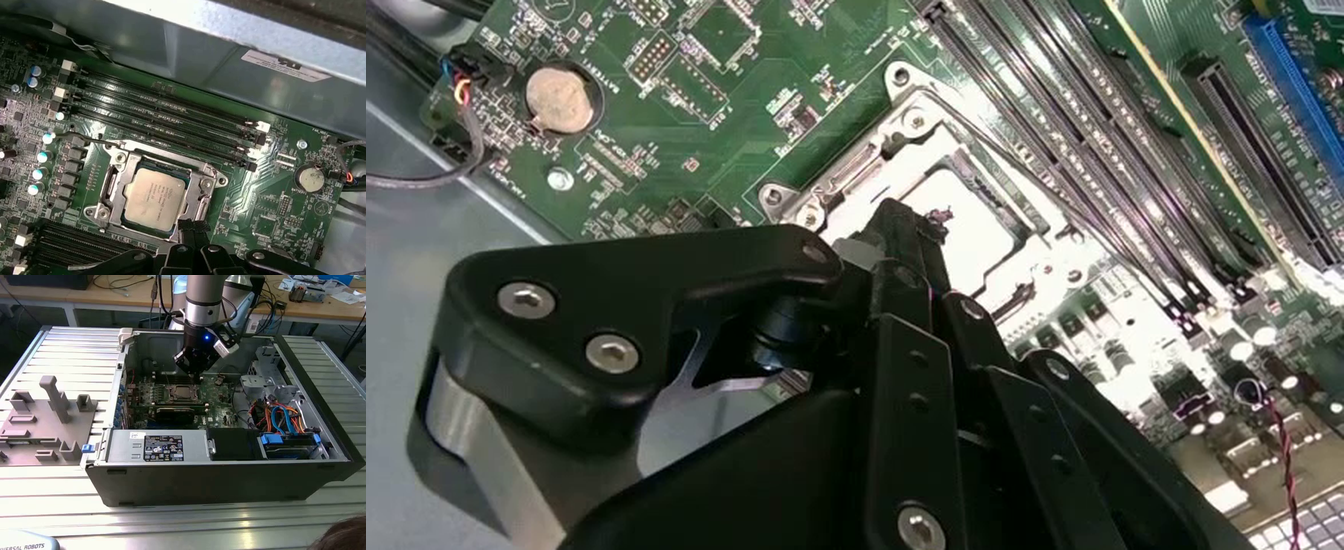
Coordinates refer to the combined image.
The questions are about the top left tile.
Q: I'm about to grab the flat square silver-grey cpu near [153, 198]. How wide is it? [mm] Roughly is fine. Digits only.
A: 45
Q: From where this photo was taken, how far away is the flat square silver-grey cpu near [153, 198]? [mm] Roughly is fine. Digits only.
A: 197
